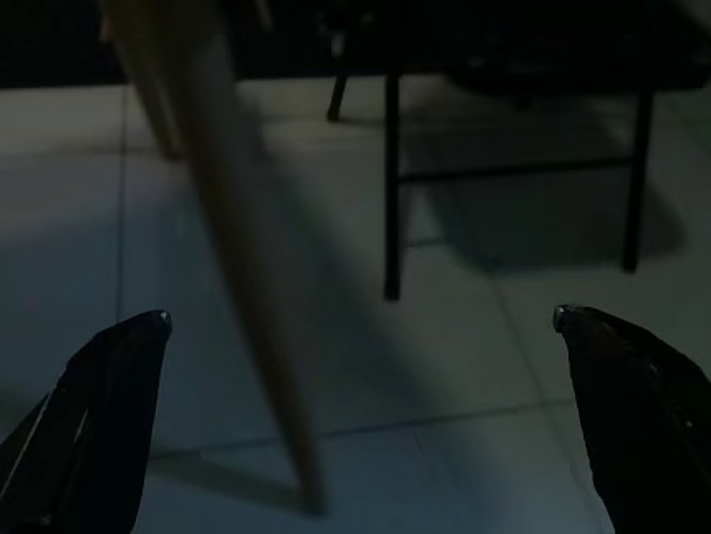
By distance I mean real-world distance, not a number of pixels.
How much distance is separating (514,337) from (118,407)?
939mm

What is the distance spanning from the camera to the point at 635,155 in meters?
1.034

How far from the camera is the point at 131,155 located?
1.140 meters

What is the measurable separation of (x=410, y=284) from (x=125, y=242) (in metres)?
0.436

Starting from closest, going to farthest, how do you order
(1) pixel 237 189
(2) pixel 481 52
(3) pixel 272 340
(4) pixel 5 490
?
(4) pixel 5 490 → (1) pixel 237 189 → (3) pixel 272 340 → (2) pixel 481 52

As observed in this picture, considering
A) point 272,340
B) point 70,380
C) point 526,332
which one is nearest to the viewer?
point 70,380

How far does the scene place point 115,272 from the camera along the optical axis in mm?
971

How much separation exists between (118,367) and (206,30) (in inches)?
11.44

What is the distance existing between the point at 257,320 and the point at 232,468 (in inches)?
14.35

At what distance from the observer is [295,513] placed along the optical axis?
793 millimetres

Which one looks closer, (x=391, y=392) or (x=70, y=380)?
(x=70, y=380)

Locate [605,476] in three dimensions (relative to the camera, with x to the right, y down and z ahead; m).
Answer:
(0.036, 0.030, 0.102)

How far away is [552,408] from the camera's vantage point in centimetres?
92.3

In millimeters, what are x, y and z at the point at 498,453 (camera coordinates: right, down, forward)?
(174, 228, 874)

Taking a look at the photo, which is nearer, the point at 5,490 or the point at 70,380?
the point at 5,490

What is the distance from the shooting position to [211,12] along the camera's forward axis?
0.339 metres

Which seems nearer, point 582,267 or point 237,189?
point 237,189

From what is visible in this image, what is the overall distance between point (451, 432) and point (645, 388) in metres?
0.822

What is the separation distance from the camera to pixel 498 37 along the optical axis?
0.803 m

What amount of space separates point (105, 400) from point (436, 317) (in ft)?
3.029

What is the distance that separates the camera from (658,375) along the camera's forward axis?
0.088 meters

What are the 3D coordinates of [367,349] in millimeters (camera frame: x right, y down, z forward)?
(14, 110, 941)

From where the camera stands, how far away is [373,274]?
102.6 cm
